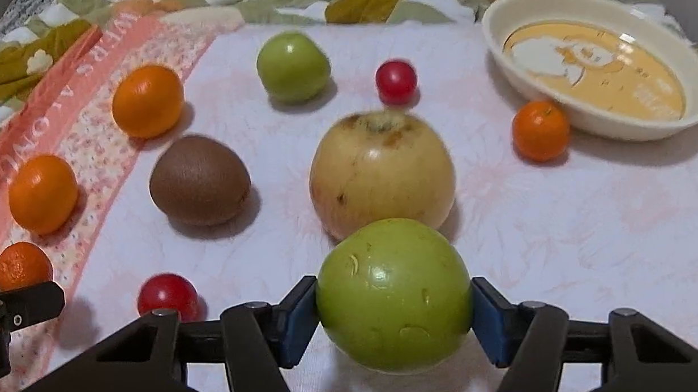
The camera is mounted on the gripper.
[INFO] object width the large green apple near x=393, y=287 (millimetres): 46
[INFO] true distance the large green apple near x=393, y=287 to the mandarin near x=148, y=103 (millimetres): 245
